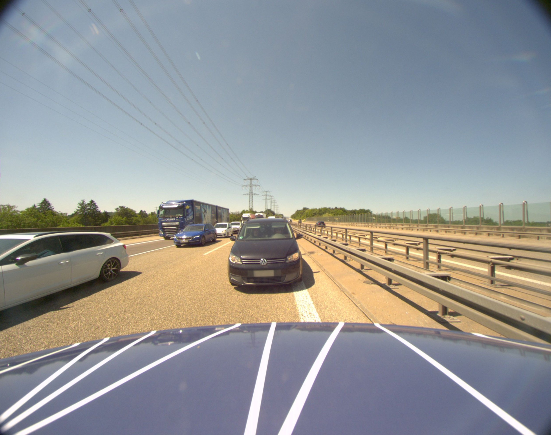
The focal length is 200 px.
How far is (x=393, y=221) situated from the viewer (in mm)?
38858

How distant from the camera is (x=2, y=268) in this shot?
3340 millimetres

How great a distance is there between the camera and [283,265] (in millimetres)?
4141

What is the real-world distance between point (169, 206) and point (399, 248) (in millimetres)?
18305

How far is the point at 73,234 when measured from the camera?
54.0 ft

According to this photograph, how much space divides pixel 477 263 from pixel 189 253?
11.3 m

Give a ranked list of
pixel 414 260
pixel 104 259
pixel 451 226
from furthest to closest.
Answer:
1. pixel 451 226
2. pixel 414 260
3. pixel 104 259

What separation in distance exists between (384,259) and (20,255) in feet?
32.4

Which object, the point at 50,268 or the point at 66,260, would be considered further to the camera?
the point at 66,260

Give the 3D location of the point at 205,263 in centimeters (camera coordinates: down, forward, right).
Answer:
(186, 812, -290)

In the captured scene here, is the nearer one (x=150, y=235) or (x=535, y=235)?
(x=535, y=235)

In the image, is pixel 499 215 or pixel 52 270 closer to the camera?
pixel 52 270

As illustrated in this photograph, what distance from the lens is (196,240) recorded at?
40.5ft

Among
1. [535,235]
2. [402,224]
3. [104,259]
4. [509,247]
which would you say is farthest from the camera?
[402,224]

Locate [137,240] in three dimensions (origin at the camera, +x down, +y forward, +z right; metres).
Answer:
(2.33, 20.10, -13.99)

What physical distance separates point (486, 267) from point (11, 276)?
8.90 meters

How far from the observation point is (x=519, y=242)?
17.7 metres

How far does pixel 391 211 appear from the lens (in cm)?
4149

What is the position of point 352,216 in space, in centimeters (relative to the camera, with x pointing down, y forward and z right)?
(-23, 6351, 2417)

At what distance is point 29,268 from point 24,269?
0.34 ft

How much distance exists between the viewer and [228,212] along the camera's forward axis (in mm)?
35578

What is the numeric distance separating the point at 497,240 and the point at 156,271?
28.5m

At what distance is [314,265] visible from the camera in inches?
282
